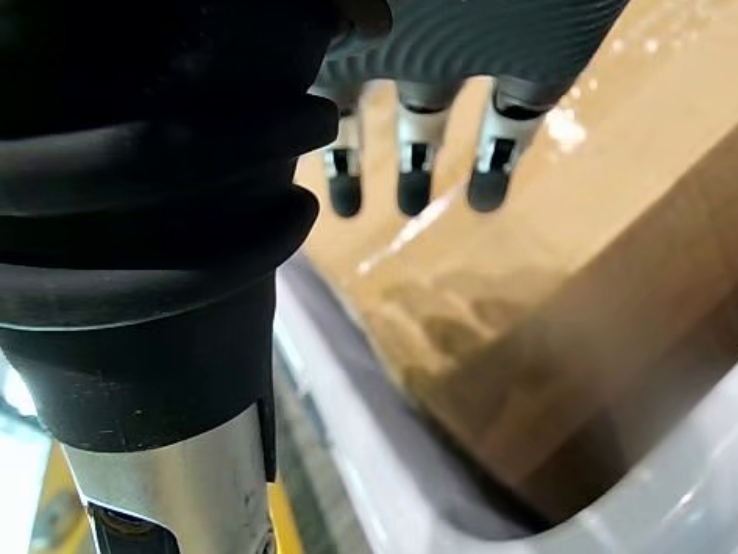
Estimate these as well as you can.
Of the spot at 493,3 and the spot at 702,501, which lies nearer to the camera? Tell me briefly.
Pretty sure it's the spot at 493,3.
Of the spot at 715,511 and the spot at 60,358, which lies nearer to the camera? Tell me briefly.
Pretty sure it's the spot at 60,358.
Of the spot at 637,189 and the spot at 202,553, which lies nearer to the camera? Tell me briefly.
Pretty sure it's the spot at 202,553.
